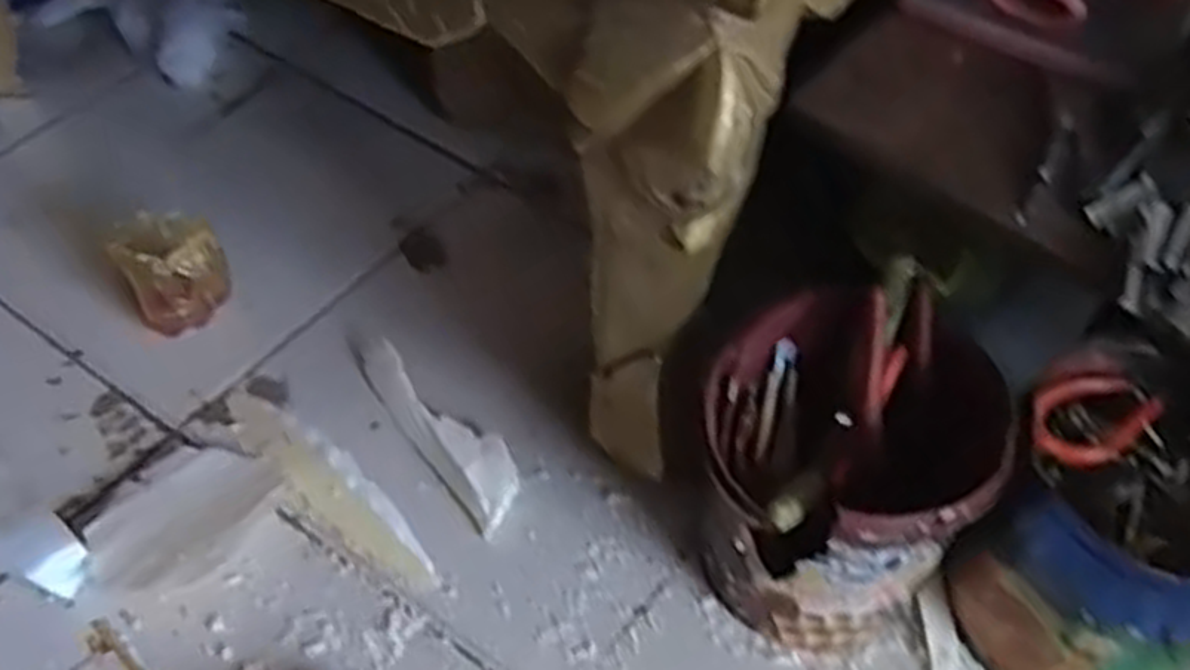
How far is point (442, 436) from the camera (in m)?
0.675
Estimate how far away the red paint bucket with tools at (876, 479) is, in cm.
59.5
